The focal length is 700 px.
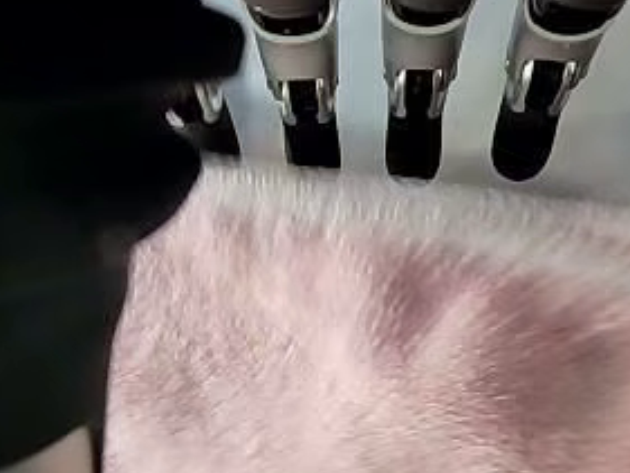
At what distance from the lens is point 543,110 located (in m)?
0.158

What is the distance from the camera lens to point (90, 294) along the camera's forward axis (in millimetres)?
65

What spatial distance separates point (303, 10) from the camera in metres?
0.135

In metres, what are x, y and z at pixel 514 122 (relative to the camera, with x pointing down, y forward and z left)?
(-0.026, 0.162, -0.045)

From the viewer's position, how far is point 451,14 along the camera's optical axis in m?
0.140

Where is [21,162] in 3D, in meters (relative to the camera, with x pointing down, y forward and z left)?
(-0.005, 0.055, 0.022)

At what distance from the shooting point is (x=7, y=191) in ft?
0.182

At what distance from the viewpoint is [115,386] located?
0.184 m

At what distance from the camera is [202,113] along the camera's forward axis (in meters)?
0.165

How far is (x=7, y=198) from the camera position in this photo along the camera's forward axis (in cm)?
5.5

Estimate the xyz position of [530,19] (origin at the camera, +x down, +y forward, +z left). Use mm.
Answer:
(-41, 138, -41)

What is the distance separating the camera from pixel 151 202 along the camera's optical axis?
0.218ft
